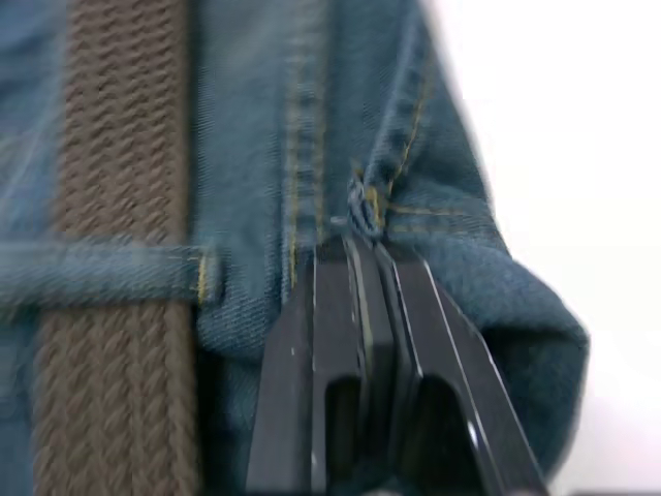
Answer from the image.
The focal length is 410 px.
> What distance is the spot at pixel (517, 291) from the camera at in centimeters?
About 7.4 centimeters.
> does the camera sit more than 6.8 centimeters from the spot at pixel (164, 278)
Yes.
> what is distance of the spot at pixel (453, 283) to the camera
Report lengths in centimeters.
About 8.2 centimeters.
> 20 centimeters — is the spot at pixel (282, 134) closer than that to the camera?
Yes.
